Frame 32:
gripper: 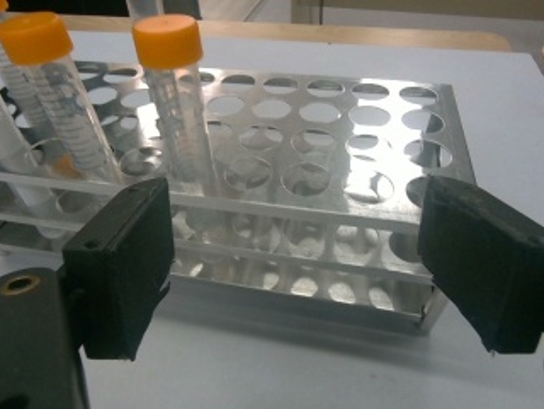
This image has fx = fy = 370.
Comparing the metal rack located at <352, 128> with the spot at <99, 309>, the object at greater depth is the metal rack located at <352, 128>.
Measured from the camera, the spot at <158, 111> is 13.1 centimetres away.
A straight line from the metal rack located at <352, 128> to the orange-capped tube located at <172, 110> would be 8.0 centimetres long.
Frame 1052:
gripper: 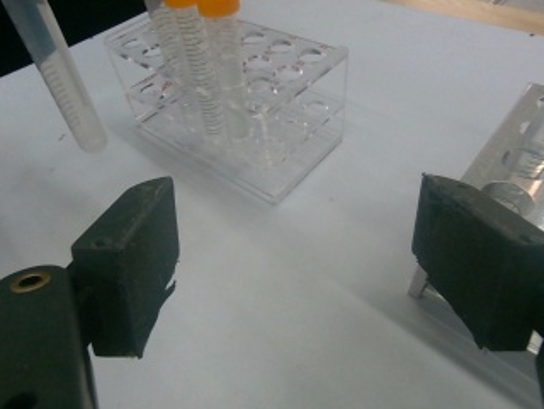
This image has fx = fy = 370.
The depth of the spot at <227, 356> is 18.4 centimetres.
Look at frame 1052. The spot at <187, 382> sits 17.7 centimetres from the camera.
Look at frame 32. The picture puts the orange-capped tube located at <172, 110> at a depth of 12.8 centimetres.
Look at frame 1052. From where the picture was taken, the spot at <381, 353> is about 17.9 centimetres away.
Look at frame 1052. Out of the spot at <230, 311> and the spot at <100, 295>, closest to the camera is the spot at <100, 295>.
